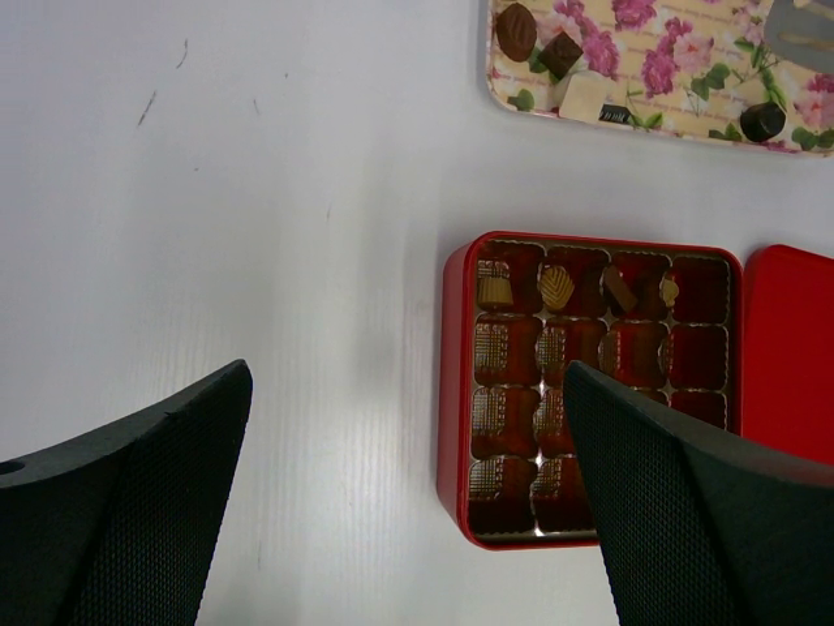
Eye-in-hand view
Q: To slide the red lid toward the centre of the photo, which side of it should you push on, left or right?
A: right
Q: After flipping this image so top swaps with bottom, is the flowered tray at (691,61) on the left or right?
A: right
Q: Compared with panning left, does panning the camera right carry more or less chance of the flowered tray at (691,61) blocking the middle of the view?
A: more
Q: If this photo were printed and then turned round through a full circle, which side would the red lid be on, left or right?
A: right
